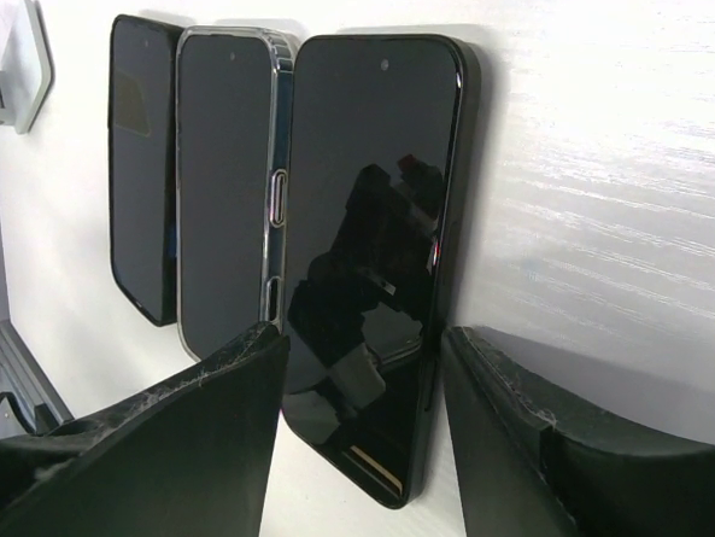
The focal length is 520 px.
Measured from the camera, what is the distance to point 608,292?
119 millimetres

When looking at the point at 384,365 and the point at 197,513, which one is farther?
the point at 384,365

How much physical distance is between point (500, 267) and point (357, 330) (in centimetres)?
5.5

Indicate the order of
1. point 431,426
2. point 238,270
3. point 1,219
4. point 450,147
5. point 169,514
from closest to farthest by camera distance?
point 169,514 < point 450,147 < point 431,426 < point 238,270 < point 1,219

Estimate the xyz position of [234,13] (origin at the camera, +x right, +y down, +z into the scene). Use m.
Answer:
(-0.049, -0.102, 0.210)

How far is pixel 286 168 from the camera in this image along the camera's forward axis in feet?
0.621

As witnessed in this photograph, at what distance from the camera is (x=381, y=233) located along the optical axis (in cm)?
15.8

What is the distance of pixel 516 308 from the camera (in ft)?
0.449

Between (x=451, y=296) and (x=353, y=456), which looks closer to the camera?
(x=451, y=296)

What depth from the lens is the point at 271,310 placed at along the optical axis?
0.679 ft

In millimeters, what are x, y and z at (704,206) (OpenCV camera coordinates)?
(71, -12, 103)

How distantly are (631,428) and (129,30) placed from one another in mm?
274

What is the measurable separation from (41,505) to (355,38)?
14.2cm

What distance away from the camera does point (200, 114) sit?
0.219 m

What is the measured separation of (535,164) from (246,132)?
11.3 centimetres

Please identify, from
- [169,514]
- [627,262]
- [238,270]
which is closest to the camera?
[169,514]

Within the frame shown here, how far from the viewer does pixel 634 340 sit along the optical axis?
11.6 cm

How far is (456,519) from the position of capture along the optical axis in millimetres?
162

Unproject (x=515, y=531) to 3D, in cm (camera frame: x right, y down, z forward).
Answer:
(2.5, 4.2, 8.2)

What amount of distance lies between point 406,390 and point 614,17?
112 mm

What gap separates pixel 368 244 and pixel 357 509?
105 mm

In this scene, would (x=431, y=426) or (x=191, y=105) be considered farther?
(x=191, y=105)

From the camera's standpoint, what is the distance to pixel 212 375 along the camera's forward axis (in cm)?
10.1
